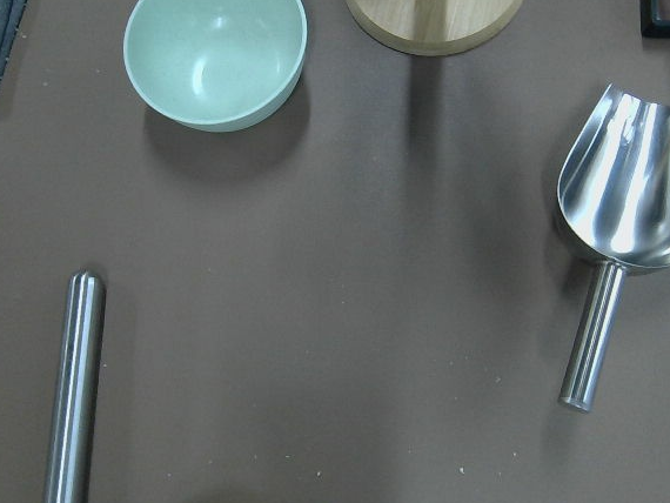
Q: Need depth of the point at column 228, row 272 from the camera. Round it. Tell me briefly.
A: I'd say 41 centimetres.
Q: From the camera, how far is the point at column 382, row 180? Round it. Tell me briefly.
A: About 41 centimetres.
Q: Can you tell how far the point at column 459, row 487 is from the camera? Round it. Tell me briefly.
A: Around 36 centimetres.
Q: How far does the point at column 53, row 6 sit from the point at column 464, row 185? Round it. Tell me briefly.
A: ~39 centimetres
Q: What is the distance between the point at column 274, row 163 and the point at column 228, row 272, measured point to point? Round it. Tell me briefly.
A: That's roughly 9 centimetres.
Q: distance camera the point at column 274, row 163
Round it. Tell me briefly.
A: Looks like 43 centimetres.
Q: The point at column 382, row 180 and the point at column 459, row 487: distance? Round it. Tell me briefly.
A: ~22 centimetres
